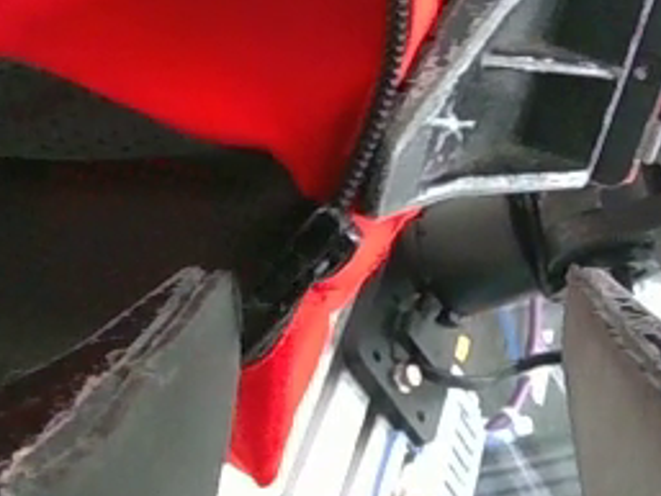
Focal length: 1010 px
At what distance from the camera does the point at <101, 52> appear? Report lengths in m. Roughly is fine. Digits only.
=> 0.16
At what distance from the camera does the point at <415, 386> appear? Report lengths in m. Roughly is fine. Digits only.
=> 0.47
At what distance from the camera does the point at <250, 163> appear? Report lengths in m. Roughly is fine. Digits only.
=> 0.17
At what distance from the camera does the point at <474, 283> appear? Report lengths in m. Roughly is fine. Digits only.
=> 0.49
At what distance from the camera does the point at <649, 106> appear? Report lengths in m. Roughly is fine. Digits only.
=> 0.20
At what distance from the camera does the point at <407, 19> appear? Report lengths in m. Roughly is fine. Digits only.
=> 0.14
